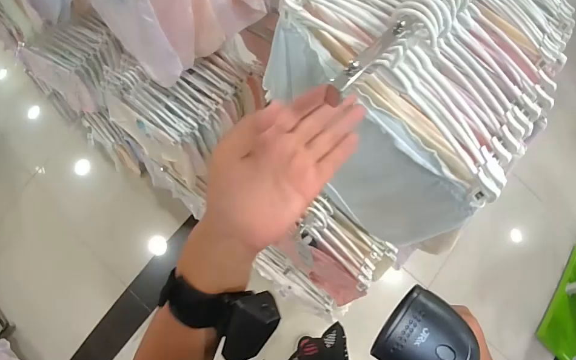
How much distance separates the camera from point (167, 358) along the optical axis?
29.3cm

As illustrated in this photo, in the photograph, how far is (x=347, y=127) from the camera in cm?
29.9

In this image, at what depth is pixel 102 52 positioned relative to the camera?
0.786 m

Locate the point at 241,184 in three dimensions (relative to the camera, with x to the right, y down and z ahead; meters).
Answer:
(-0.032, 0.003, 0.260)

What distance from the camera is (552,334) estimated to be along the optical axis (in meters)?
1.353

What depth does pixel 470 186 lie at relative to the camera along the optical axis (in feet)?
0.965

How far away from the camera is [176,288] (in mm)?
277

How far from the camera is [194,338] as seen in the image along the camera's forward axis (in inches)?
11.44

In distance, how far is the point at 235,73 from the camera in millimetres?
720

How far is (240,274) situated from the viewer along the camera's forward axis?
0.283m
